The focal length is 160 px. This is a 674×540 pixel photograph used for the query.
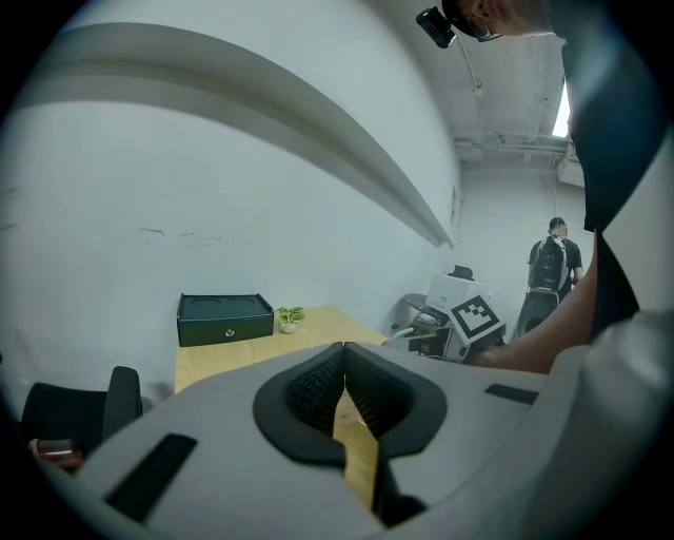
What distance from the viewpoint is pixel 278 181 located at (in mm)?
482

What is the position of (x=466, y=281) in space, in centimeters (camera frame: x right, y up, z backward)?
(76.5, -8.2, -80.8)

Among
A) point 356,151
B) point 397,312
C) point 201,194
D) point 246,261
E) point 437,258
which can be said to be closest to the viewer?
point 201,194

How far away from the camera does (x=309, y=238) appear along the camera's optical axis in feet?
2.017

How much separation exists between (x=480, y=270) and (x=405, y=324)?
1.717 meters

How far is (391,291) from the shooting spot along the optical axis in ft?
3.927

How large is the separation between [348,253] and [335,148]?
19.37 inches

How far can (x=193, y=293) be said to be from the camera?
36.8 cm

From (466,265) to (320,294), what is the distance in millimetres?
2676

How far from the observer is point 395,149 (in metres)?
0.647

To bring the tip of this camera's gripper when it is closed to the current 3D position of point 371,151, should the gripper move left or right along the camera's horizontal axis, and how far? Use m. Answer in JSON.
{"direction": "right", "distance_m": 0.138}

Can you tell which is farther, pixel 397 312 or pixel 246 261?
pixel 397 312

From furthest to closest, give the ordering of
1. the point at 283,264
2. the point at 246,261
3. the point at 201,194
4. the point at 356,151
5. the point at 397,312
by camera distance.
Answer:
the point at 397,312
the point at 356,151
the point at 283,264
the point at 246,261
the point at 201,194

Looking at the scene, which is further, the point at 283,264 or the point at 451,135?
the point at 451,135

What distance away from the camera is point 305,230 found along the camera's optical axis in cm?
59.7

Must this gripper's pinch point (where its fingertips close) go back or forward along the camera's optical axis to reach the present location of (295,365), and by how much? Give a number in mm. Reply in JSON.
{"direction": "back", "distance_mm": 33}

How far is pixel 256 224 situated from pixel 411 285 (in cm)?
141.9

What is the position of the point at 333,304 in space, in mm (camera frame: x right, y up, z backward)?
(-28, -184, -782)

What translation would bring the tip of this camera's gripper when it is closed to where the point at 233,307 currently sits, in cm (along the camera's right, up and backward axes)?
(-30.5, -5.9, -28.3)

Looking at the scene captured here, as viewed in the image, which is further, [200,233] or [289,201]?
[289,201]

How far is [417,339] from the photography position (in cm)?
21.1

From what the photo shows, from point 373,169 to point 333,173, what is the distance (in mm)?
279

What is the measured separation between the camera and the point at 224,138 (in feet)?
1.080

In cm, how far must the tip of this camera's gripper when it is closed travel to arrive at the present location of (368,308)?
94.8

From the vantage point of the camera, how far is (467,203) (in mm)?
2165

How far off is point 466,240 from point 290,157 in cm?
287.9

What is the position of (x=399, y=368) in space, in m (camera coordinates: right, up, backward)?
(0.031, -0.051, -0.070)
